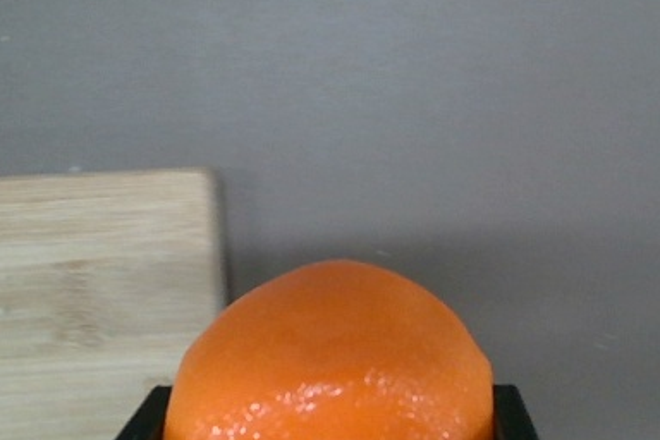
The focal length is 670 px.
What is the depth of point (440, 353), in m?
0.134
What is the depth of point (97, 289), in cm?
26.6
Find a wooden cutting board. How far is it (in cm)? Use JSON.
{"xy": [6, 315], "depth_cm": 26.4}
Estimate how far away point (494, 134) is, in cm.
29.3
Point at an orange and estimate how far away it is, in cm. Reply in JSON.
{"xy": [330, 418], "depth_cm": 12.1}
